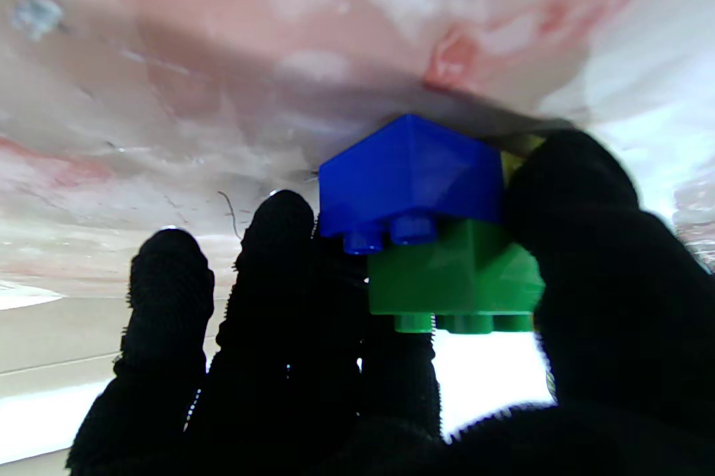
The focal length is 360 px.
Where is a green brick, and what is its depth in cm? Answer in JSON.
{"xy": [463, 278], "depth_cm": 7.3}
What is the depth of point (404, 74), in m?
0.064
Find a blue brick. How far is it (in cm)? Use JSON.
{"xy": [418, 175], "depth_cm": 6.8}
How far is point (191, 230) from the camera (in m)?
0.153
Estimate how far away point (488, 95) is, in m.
0.071
